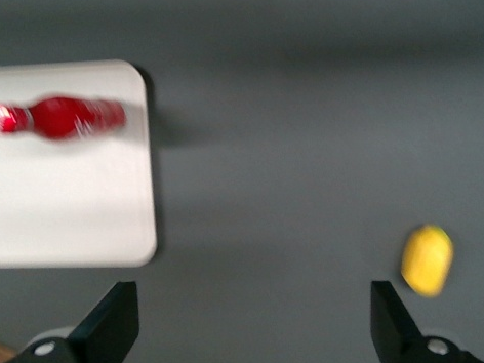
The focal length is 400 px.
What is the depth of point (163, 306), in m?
0.535
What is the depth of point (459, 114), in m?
0.488
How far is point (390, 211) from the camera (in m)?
0.505
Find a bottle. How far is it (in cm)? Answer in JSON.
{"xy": [58, 117], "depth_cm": 38.6}
